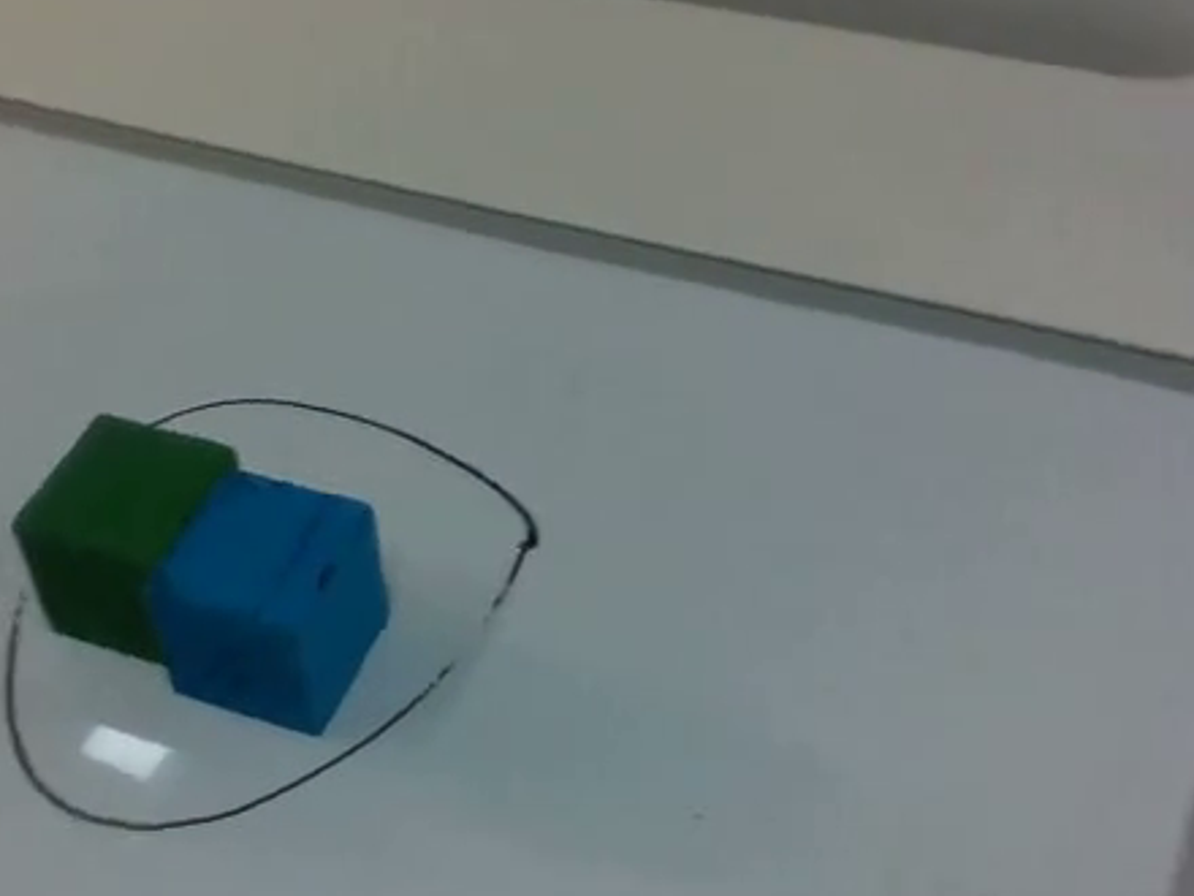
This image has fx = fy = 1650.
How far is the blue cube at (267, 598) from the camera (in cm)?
47.9
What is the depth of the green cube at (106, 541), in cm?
50.5
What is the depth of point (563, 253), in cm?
62.0
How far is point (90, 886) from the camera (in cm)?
45.4
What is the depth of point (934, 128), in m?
0.652
